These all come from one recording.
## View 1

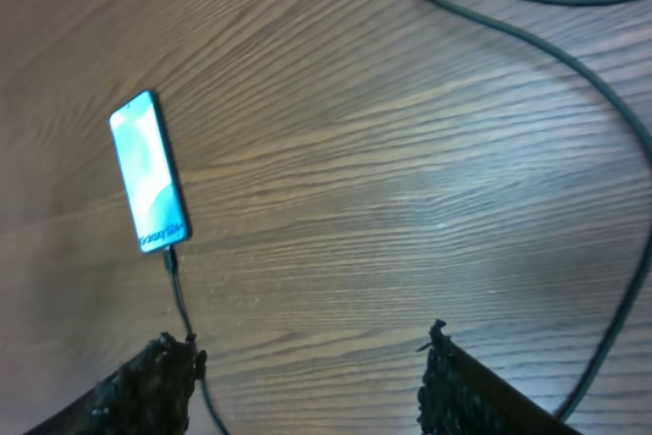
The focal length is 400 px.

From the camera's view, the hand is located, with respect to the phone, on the right.
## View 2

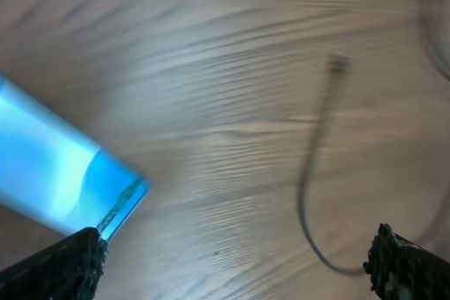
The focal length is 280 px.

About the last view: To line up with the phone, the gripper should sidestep left.
